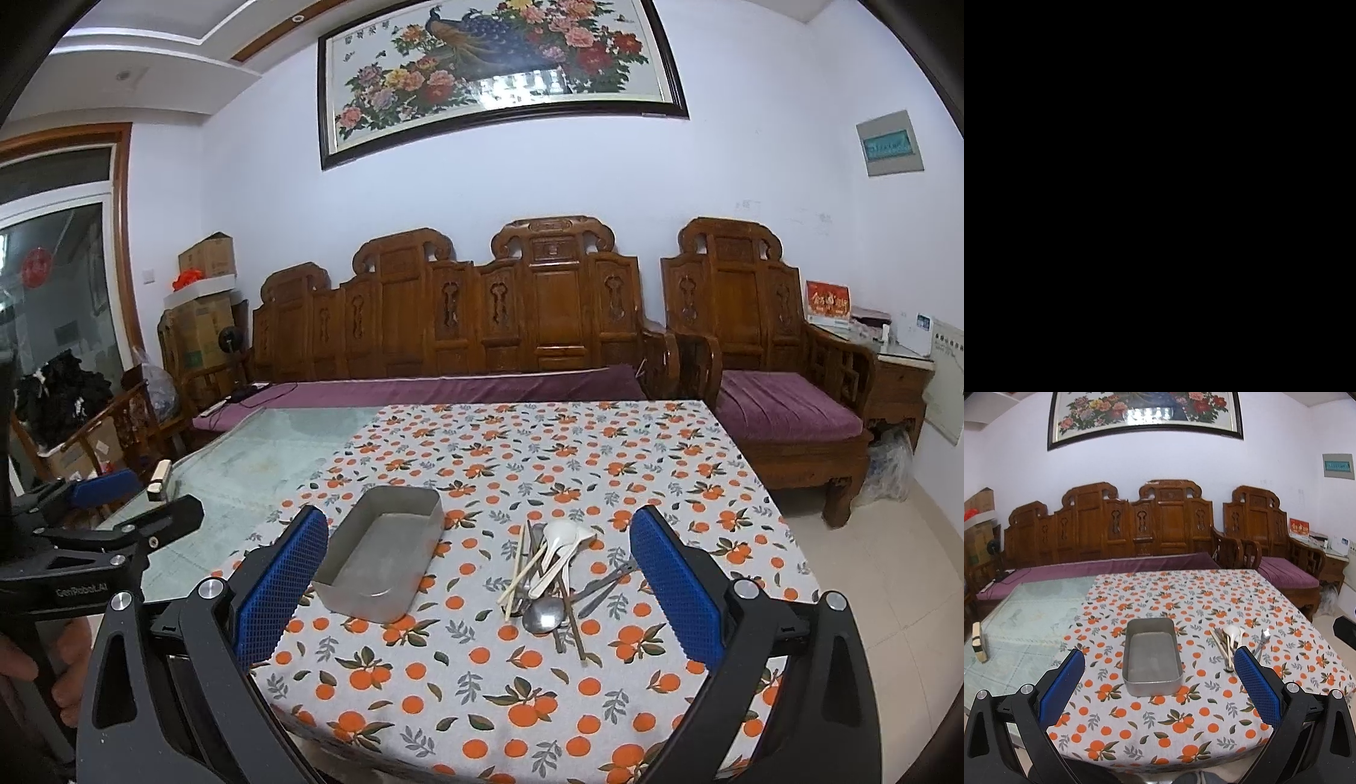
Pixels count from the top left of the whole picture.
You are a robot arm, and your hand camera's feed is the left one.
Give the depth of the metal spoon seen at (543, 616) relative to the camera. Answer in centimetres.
About 35.1cm from the camera.

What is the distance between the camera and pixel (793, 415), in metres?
It's about 0.816m away.

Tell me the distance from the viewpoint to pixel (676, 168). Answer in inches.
About 46.4in from the camera.

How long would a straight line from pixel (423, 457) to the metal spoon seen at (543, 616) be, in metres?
roughly 0.436m

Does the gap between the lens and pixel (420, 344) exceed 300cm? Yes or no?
no

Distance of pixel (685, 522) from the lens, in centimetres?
It's roughly 45.0cm from the lens.

